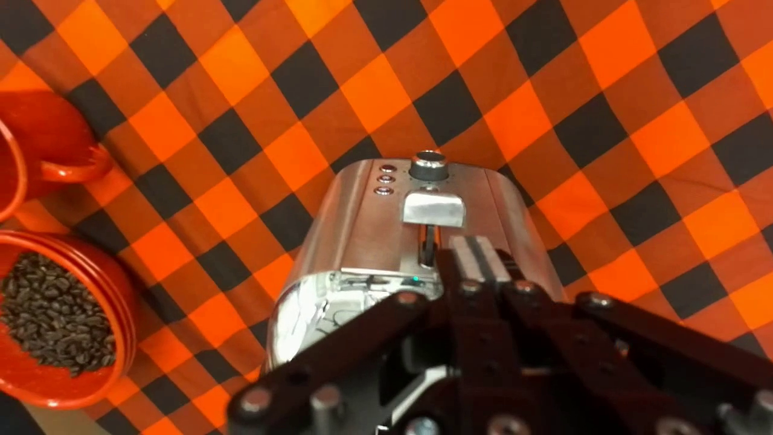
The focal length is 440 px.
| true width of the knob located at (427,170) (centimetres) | 2.3 |
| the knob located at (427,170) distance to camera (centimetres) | 28.0 |
